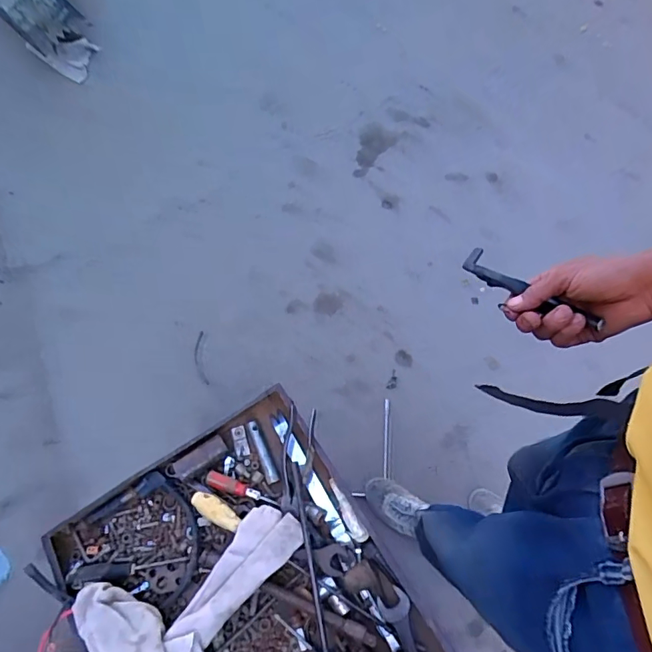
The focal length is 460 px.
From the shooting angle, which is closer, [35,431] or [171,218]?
[35,431]

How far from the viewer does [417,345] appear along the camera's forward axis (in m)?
1.466

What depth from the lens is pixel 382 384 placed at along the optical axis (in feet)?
4.586

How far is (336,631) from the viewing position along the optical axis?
0.591 meters

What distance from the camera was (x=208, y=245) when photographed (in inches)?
60.76

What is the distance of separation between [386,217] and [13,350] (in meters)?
1.269

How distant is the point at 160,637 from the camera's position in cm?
57.3

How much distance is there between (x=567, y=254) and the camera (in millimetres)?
1694

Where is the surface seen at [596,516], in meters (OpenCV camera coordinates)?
(0.233, 0.164, 0.400)

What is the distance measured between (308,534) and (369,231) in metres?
1.156

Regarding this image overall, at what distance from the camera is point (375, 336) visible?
147.7cm

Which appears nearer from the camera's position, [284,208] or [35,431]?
[35,431]

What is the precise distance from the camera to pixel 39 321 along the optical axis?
1440 mm

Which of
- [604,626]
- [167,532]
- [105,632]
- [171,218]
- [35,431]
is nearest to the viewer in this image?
[604,626]

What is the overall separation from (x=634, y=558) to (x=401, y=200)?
1.464 meters

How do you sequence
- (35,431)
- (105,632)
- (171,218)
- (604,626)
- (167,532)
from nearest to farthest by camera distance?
(604,626)
(105,632)
(167,532)
(35,431)
(171,218)

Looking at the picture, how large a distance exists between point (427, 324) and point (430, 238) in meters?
0.330

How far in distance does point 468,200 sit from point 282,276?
2.410ft

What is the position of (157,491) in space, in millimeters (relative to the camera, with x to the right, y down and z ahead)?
(-249, 244, 687)

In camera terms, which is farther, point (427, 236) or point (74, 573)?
point (427, 236)

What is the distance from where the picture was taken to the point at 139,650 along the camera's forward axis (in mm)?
563

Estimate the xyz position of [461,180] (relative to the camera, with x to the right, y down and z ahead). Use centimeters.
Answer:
(49.2, -52.6, 168.2)

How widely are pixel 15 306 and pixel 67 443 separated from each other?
46.7 cm
